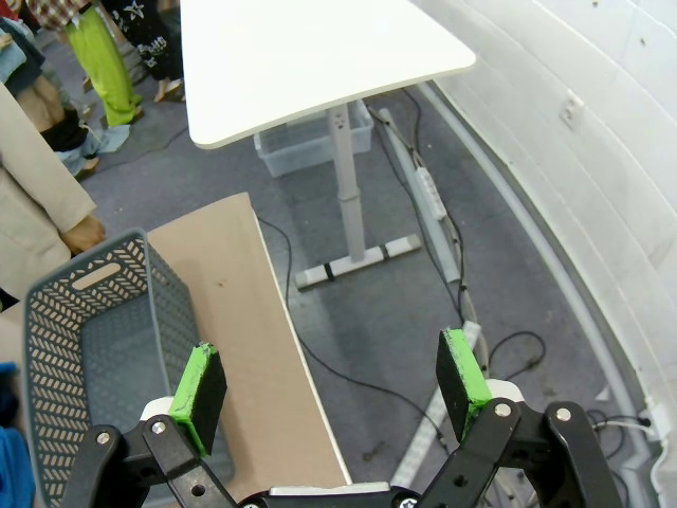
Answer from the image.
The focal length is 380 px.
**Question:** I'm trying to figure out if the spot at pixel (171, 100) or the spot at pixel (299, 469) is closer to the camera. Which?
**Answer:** spot at pixel (299, 469)

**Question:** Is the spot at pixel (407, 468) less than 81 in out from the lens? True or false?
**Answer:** true

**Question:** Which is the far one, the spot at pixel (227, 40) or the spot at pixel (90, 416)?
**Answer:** spot at pixel (227, 40)

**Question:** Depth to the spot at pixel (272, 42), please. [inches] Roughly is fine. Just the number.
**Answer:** 34

